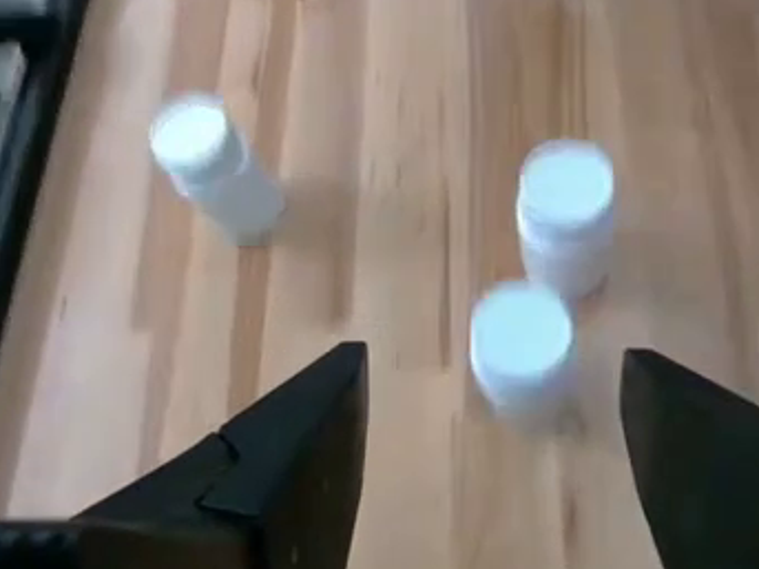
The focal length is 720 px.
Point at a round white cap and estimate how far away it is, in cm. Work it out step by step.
Location: (198, 151)
Edge pixels: (154, 158), (229, 123)
Span in the image = sqrt((229 - 154)^2 + (158 - 123)^2) = 83 px
Physical span: about 3.5 cm
Distance = focal length * physical span / span in the image = 720 * 3.5 / 83 = 30.4 cm
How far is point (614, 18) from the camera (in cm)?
38.6
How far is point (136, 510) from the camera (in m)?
0.059
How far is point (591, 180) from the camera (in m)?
0.269
